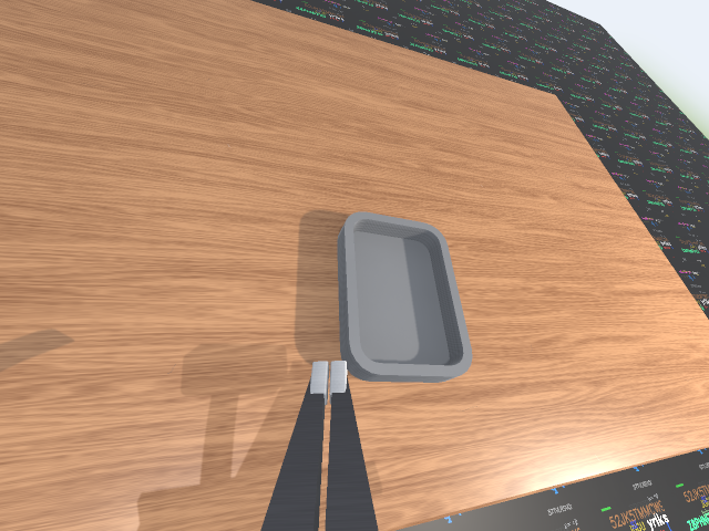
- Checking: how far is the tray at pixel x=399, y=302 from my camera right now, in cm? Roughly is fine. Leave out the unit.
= 28
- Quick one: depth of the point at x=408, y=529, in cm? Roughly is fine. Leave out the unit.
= 82
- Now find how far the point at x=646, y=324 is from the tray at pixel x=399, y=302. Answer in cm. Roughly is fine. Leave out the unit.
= 31
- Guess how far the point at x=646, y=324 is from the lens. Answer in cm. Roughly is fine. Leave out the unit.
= 38
